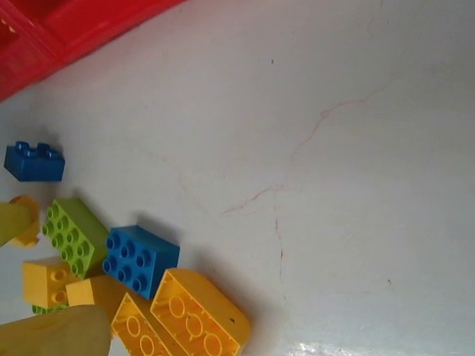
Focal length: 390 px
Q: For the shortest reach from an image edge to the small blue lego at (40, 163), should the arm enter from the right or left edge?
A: Left
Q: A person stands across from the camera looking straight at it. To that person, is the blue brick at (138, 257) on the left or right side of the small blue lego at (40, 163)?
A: Left
